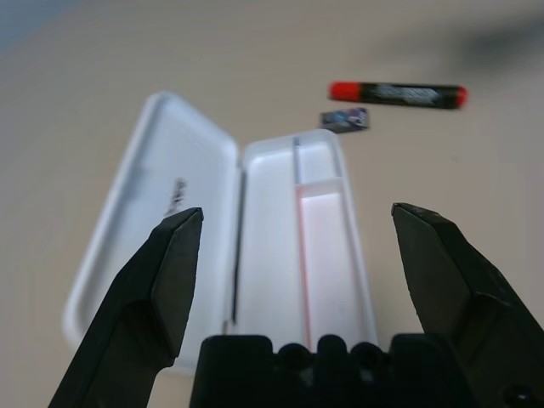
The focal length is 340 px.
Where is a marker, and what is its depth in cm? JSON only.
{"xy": [439, 97], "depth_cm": 29.8}
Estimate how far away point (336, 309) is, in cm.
20.9
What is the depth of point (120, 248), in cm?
16.0
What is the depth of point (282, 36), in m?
0.450
